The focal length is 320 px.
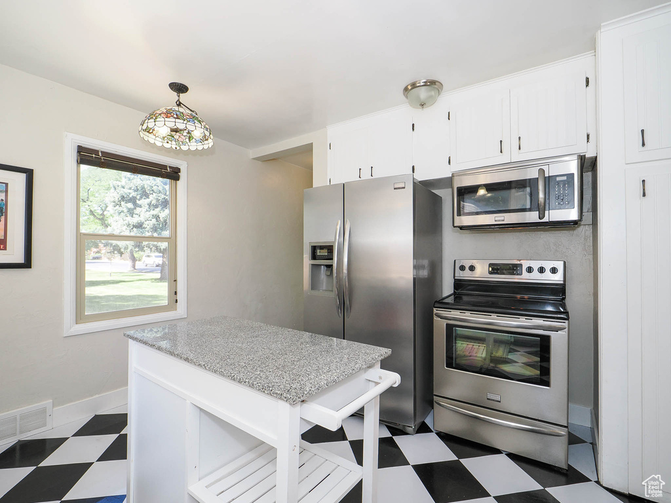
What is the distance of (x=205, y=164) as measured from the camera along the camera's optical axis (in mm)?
3139

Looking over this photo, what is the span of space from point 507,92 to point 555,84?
0.27 meters

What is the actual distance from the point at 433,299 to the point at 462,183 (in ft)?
2.86

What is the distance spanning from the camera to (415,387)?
2143 millimetres

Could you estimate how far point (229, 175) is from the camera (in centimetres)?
337

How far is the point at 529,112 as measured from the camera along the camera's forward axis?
2.05 m

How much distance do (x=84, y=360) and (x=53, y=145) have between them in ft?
5.08

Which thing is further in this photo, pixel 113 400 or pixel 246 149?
pixel 246 149

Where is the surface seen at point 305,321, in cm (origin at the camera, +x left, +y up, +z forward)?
(24, -55, 253)

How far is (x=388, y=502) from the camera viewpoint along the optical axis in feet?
5.13

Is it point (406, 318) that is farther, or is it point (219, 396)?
point (406, 318)

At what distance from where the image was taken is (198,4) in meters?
1.55

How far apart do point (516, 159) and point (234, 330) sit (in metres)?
1.98

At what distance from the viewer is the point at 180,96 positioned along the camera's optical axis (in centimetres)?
244

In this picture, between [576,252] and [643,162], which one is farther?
[576,252]

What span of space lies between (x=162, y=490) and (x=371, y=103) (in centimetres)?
260

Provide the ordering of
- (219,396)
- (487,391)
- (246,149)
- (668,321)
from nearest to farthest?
(219,396) → (668,321) → (487,391) → (246,149)

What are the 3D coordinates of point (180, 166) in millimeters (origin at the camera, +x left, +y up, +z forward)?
(1405, 776, 2938)

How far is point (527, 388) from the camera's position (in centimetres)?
184

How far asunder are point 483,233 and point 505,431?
4.47 ft

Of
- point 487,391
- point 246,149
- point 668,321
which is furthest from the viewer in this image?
point 246,149

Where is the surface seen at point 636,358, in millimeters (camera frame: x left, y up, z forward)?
(-1461, -520, 1571)

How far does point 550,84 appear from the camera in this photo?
1994 millimetres
